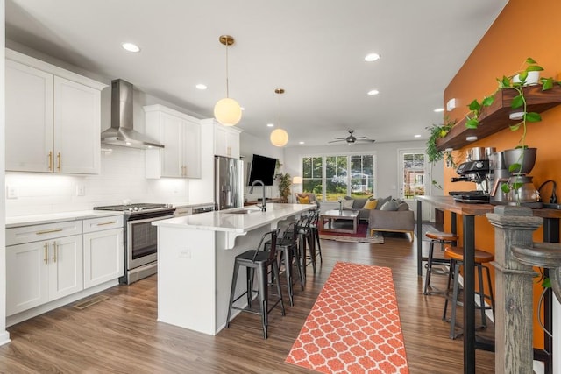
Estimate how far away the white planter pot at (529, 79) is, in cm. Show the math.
Opposite edges: (512, 78), (540, 78)
Actual span: about 16.6 cm
Span in the image = 540 - 512 = 28 px
Focal length: about 260 px
Depth = focal length * actual span / span in the image = 260 * 16.6 / 28 = 154.1 cm
